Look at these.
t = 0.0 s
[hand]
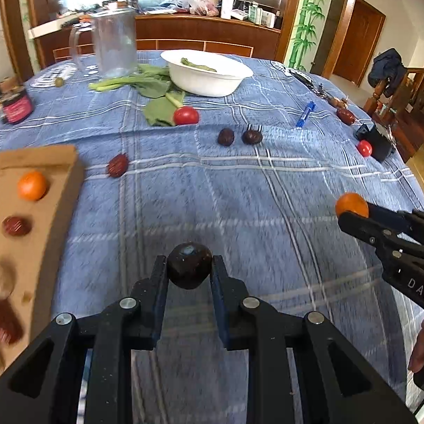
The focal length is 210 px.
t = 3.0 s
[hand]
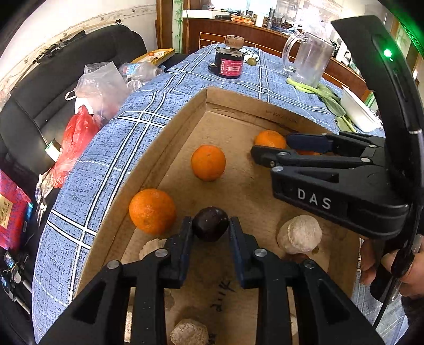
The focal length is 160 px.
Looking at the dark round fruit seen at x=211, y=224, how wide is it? 2.8 centimeters
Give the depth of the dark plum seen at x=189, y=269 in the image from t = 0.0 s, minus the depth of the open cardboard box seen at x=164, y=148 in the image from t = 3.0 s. -3.7 centimeters
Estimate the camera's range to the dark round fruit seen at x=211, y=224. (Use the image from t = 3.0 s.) 11.2 centimeters
